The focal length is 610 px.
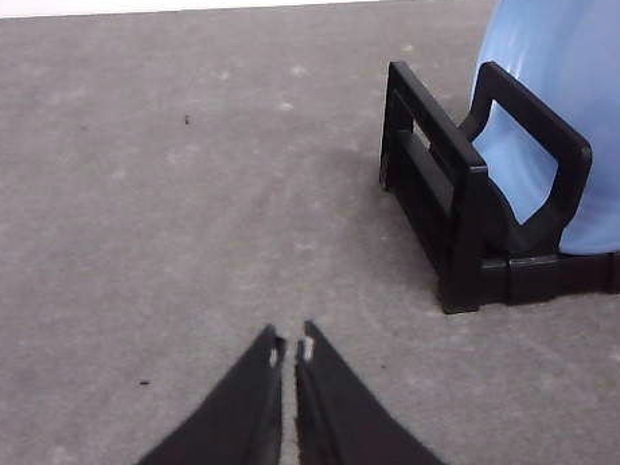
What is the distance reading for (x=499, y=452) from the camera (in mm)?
234

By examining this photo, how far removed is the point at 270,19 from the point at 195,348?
0.47 metres

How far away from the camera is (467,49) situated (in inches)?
22.36

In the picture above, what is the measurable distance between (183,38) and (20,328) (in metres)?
0.40

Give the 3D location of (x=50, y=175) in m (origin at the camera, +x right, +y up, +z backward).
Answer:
(-0.168, 0.037, -0.391)

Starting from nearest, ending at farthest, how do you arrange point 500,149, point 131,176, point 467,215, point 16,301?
point 467,215, point 16,301, point 500,149, point 131,176

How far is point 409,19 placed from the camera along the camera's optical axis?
2.102ft

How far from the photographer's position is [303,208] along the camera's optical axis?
1.183ft

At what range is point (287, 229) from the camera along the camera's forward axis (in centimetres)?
34.4

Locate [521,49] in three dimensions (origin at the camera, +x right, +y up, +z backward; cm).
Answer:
(12.8, 11.1, -37.0)

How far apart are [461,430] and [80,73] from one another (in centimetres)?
44.6

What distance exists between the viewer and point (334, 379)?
0.10 metres

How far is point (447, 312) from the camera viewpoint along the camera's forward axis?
11.44 inches

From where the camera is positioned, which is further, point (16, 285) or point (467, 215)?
point (16, 285)

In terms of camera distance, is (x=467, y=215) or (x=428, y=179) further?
(x=428, y=179)

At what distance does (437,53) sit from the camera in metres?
0.56

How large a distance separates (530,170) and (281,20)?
1.305ft

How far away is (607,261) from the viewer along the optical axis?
290 millimetres

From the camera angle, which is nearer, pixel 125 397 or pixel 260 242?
pixel 125 397

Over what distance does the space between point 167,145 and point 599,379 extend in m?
0.30

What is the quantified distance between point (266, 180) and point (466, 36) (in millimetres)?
319

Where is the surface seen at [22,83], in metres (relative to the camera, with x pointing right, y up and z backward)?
(-0.246, 0.127, -0.510)

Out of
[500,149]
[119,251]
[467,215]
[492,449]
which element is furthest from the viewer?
[500,149]
